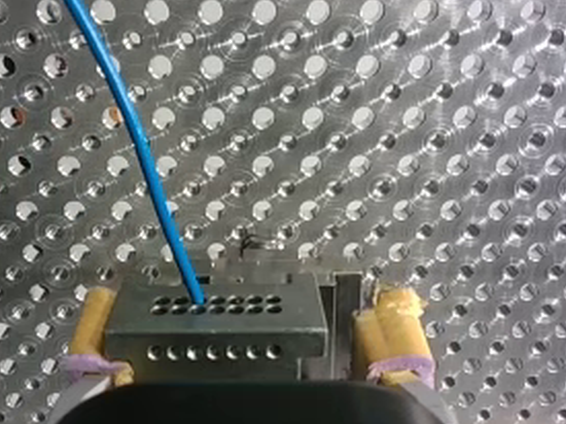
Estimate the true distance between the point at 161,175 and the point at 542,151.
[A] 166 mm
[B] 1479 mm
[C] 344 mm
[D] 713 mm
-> A
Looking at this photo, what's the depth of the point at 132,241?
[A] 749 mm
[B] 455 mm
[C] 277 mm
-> C
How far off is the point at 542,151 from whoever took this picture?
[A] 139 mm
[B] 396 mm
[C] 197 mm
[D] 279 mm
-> D
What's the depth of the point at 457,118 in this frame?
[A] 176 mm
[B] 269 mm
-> B
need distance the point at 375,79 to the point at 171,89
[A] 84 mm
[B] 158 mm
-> A
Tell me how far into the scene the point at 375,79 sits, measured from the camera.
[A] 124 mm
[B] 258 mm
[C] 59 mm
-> B
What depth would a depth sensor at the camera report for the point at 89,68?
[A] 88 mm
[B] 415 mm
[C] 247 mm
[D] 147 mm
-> C
